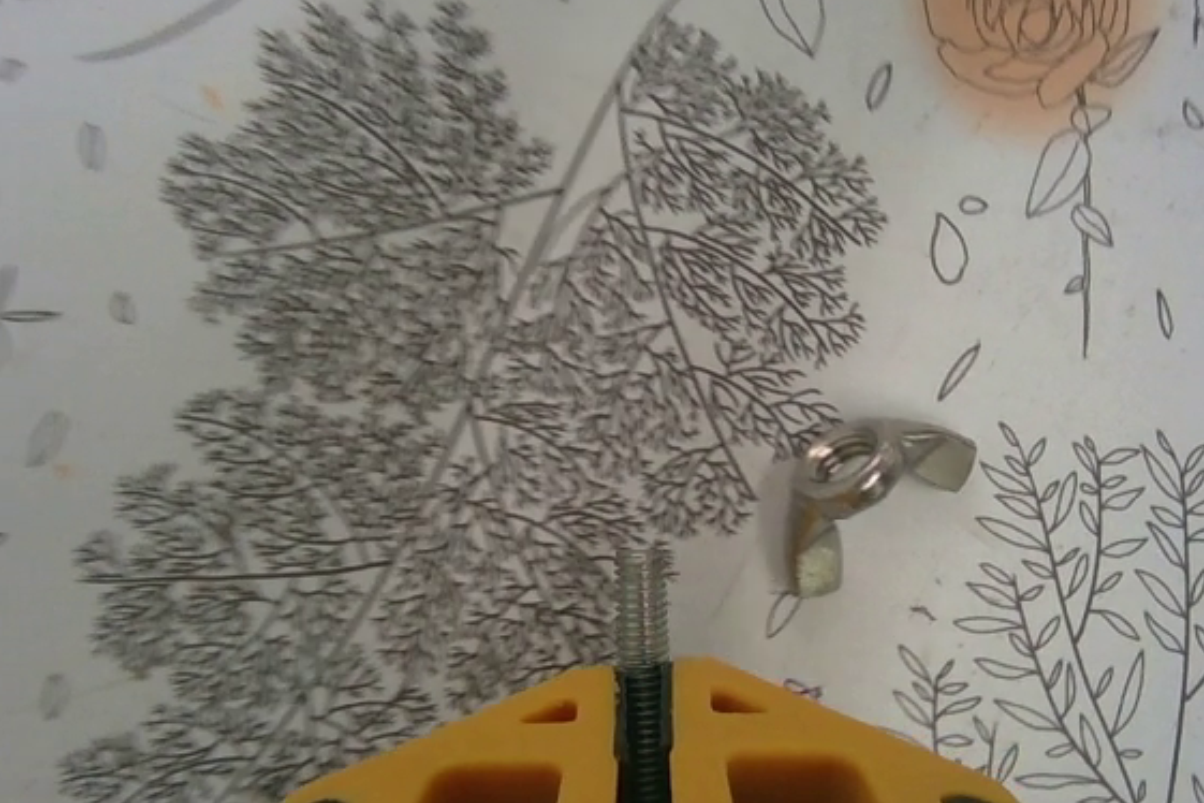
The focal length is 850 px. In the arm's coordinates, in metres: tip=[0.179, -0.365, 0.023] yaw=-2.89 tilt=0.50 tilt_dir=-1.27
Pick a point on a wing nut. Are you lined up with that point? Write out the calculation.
Wing nut: at (870, 488)
Where the gripper would land: (648, 679)
Offset right in the picture ≈ 0.028 m
Offset up in the picture ≈ 0.024 m
Picture right, in the arm's axes = (cos(yaw), sin(yaw)) = (cos(-2.89), sin(-2.89)) = (-0.969, -0.249)
Picture up, in the arm's axes = (-sin(yaw), cos(yaw)) = (0.249, -0.969)
Move = offset right × picture right + offset up × picture up = 0.028 × (-0.969, -0.249) + 0.024 × (0.249, -0.969) = (-0.021, -0.030) m
New position = tip + move = (0.179, -0.365) + (-0.021, -0.030) = (0.158, -0.395) m
Distance to move = √((-0.021)² + (-0.030)²) = 0.037 m
Lined up (within 0.02 m)? 0.037 ≥ 0.02, so no
